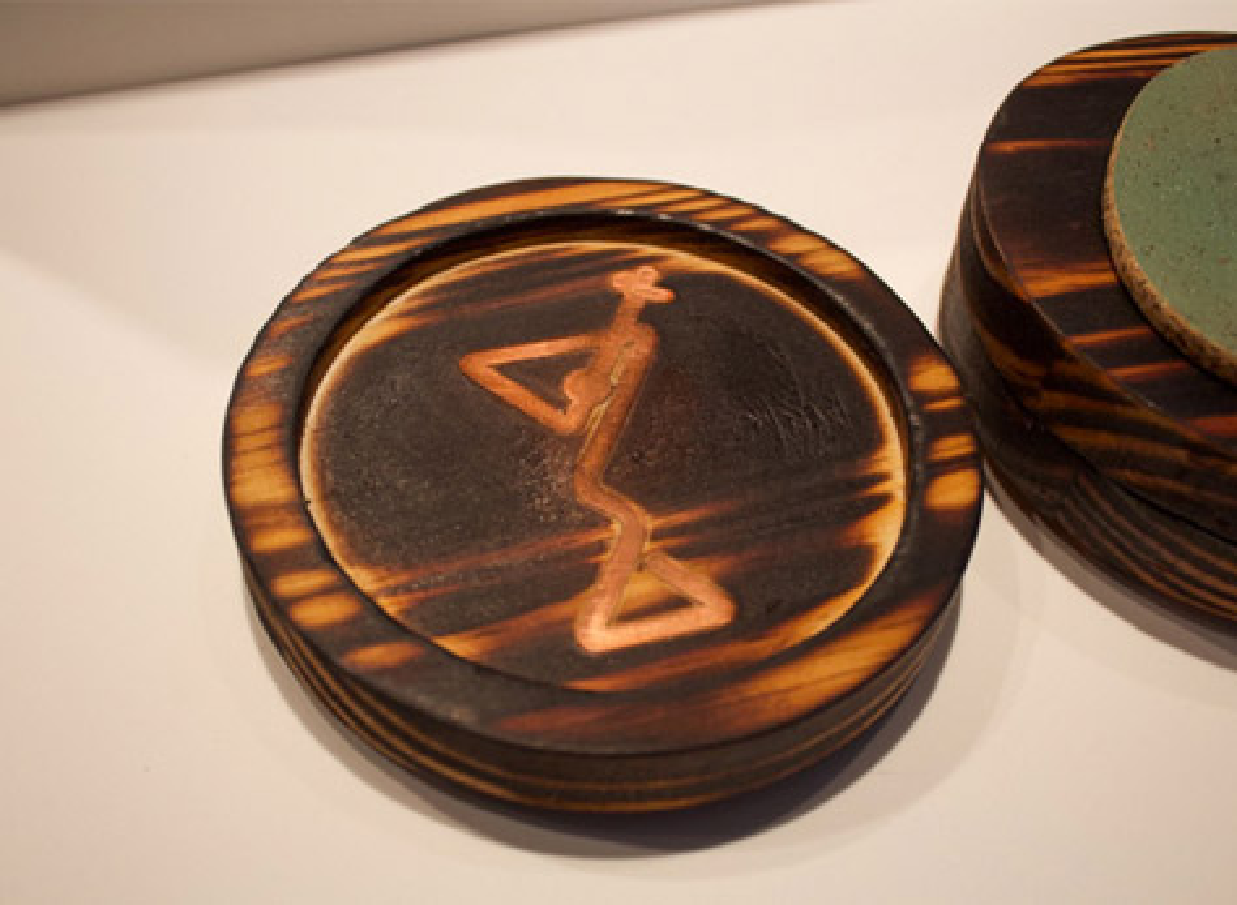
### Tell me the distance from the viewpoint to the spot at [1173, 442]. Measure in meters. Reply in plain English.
From the viewpoint of this photo, the spot at [1173, 442] is 0.294 m away.

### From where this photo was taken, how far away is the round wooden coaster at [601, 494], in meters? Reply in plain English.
The round wooden coaster at [601, 494] lies at roughly 0.300 m from the camera.

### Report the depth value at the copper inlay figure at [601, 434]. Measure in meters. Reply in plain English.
Measured from the camera, the copper inlay figure at [601, 434] is 0.308 m away.

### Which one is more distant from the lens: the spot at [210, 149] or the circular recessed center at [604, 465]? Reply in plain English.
Comparing the circular recessed center at [604, 465] and the spot at [210, 149], the more distant object is the spot at [210, 149].

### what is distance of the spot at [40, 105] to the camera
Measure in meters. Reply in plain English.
Along the camera's viewing axis, the spot at [40, 105] is 0.387 m out.

